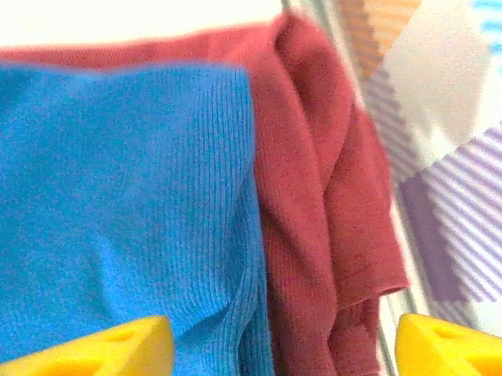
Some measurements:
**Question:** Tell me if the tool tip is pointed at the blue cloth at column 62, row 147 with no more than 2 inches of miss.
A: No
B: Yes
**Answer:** A

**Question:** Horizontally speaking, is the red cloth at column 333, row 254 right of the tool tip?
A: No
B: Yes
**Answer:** B

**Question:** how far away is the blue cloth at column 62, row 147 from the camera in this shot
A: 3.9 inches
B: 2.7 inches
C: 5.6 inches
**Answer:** C

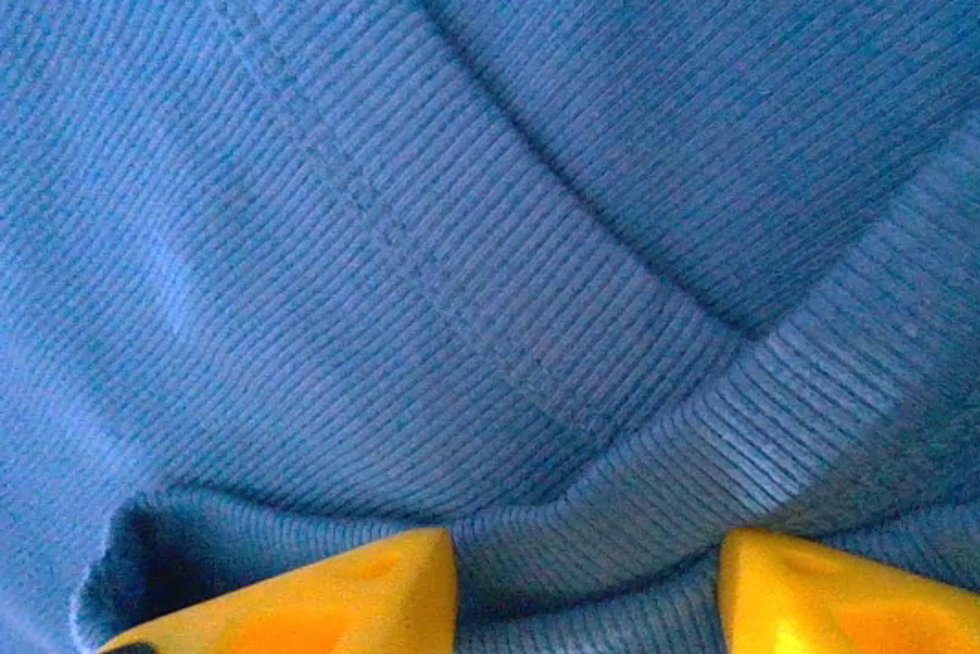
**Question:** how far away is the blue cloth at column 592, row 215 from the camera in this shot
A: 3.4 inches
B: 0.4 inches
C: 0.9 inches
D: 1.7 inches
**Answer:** A

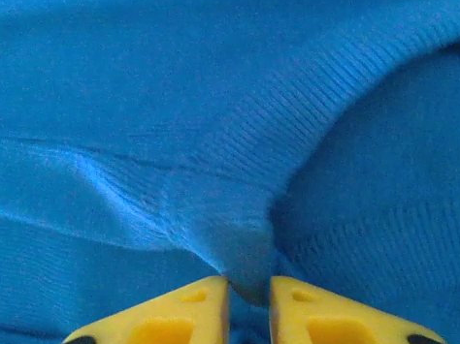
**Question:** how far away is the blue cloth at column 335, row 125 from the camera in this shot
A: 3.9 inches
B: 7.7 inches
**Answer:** A

